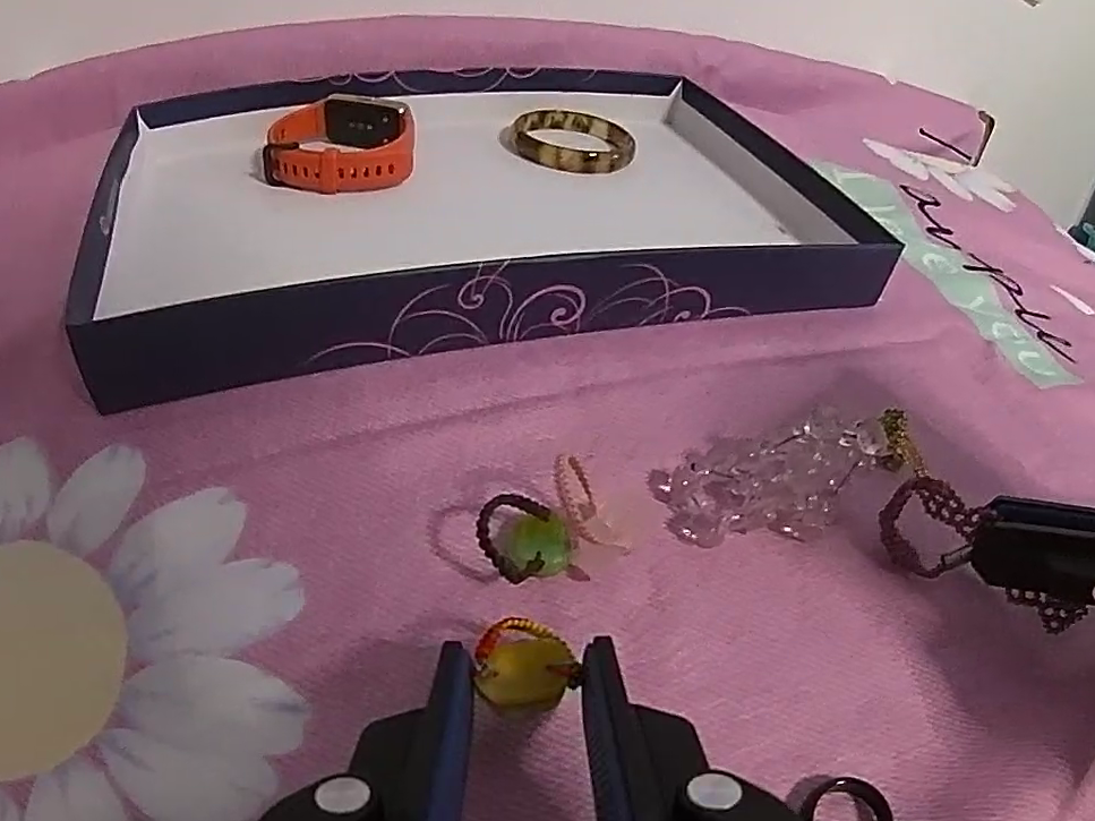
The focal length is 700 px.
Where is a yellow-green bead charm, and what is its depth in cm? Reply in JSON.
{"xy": [520, 677], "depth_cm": 12.4}
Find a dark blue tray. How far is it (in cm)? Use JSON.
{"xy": [484, 313], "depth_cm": 20.3}
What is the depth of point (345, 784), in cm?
8.1
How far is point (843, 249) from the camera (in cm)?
23.3
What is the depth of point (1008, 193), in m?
0.45
